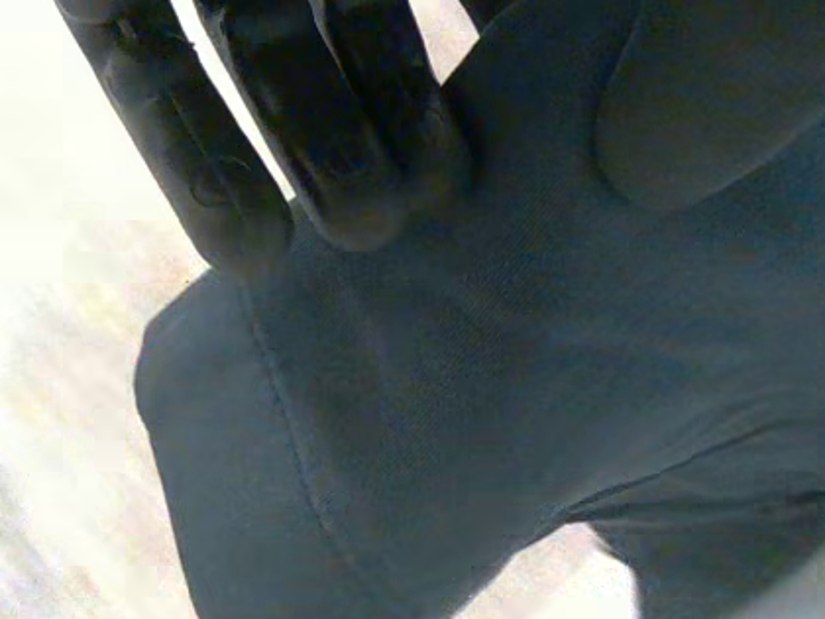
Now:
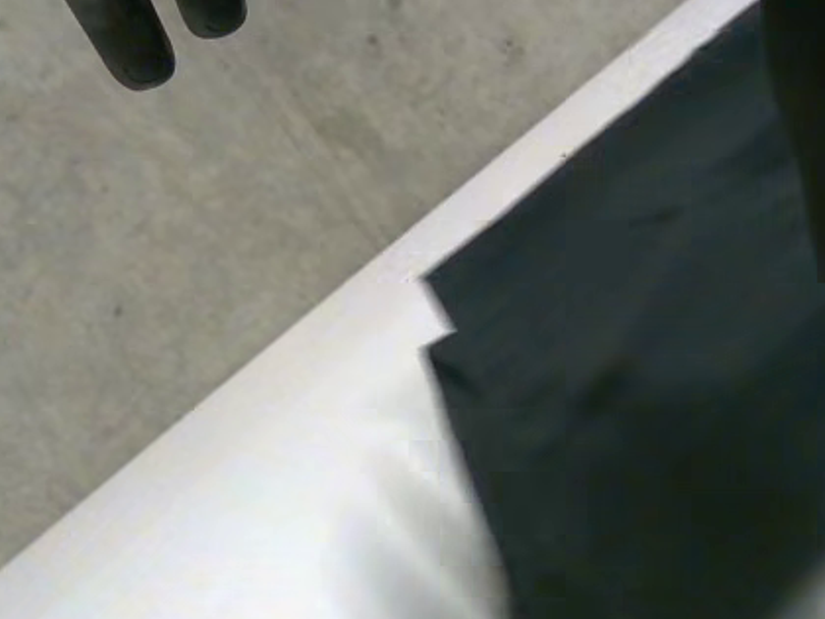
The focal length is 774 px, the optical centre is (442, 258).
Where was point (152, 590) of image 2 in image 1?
out of view
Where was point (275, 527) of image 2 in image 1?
out of view
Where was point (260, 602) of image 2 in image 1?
out of view
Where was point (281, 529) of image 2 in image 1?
out of view
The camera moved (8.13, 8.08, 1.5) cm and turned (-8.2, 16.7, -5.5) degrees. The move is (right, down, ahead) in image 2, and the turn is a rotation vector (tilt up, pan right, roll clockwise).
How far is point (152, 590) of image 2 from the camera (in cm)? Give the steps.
In image 1: out of view, so can't triangulate
Depth ≈ 38.8 cm
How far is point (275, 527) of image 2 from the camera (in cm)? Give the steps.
In image 1: out of view, so can't triangulate
Depth ≈ 36.8 cm
